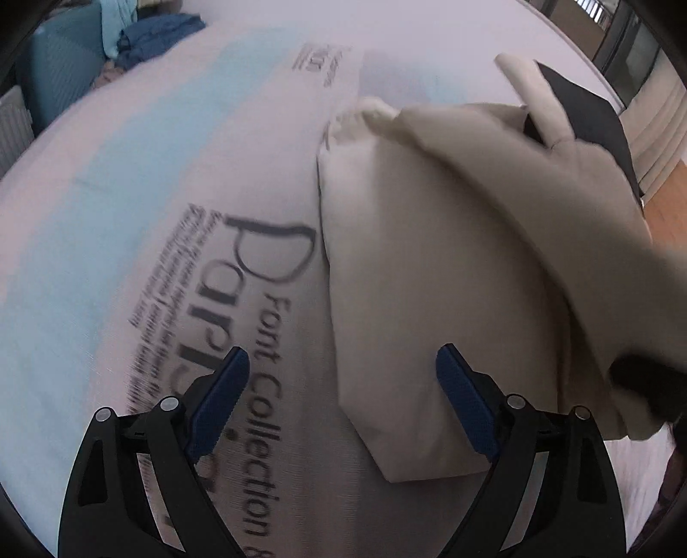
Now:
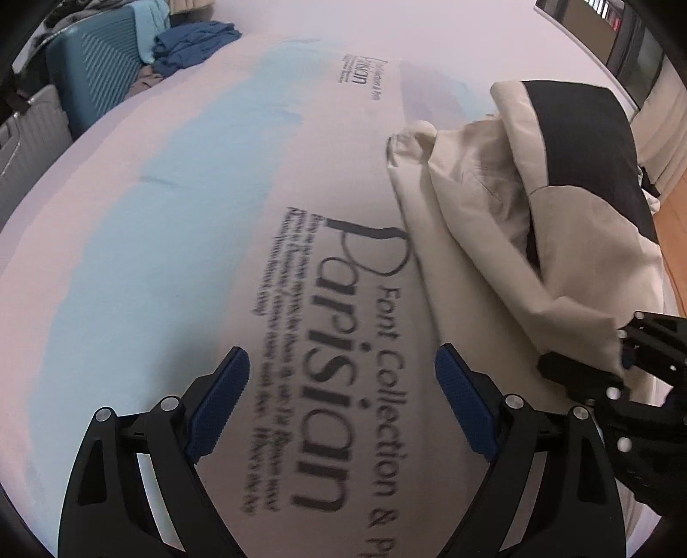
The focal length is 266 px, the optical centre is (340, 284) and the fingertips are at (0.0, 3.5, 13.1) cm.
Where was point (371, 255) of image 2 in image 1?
[265, 258]
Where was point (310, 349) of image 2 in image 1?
[178, 366]
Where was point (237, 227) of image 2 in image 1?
[137, 230]
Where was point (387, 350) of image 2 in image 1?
[263, 373]
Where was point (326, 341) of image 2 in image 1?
[195, 358]
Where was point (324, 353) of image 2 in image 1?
[192, 371]
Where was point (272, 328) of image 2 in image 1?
[146, 340]
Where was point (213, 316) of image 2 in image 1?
[100, 325]
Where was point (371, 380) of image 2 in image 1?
[241, 408]
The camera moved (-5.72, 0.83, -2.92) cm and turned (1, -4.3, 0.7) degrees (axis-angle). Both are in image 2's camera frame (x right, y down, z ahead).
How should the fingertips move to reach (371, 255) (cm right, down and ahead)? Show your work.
Match in image 1: (265, 258)
Lens distortion: small
Corrected for the turn = (265, 258) rotated by (-1, 4.3, -0.7) degrees = (286, 264)
Disparity in x = 286 − 371 = -85 px
Pixels from centre = 286 − 340 = -54 px
Depth = (focal length × move right − pixels from centre × move ahead) ÷ disparity = (266 × (-5.72) − (-54) × (-2.92)) ÷ (-85) = (-1521.52 − 157.68) ÷ (-85) = -1679.2 ÷ (-85) = 19.8 cm
Right of the camera = (x − centre x) × depth ÷ focal length = (371 − 340) × 19.8 ÷ 266 = 2.3 cm
Down from the camera = (y − centre y) × depth ÷ focal length = (255 − 284) × 19.8 ÷ 266 = -2.2 cm
From the fingertips = (right, down, depth) − fingertips = (2.3, -2.2, 19.8) − (0.0, 3.5, 13.1) = (2.3, -5.7, 6.7) cm
Would closing now pinch that exact spot? no
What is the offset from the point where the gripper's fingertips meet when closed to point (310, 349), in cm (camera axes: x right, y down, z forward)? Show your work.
Match in image 1: (178, 366)
Lens distortion: too large to triangulate
Depth ≈ 14.9 cm
Right of the camera ≈ -1.8 cm
Down from the camera ≈ 3.8 cm
From the fingertips = (right, down, depth) − fingertips = (-1.8, 3.8, 14.9) − (0.0, 3.5, 13.1) = (-1.8, 0.3, 1.8) cm
Would closing now pinch that exact spot? no
